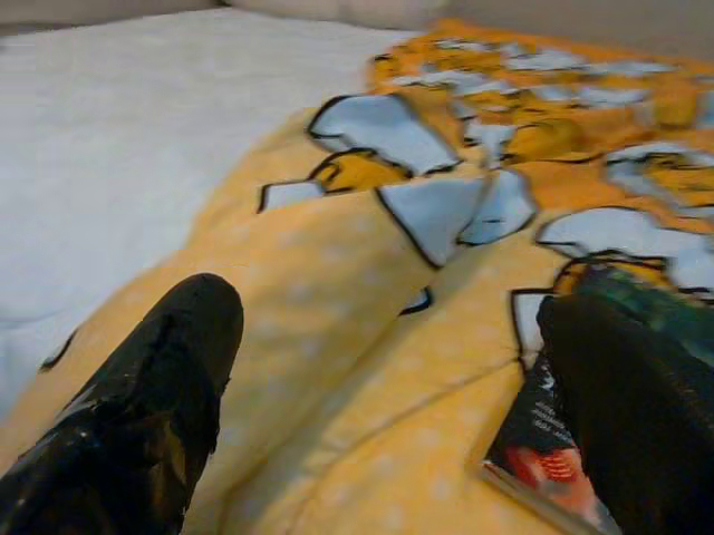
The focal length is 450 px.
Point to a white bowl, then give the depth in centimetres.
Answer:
I'd need a view that shows the white bowl, and this one doesn't.
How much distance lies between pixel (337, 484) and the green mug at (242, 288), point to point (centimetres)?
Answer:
No green mug in view, so I can't say.
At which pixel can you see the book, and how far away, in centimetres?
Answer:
(557, 447), 22.7cm
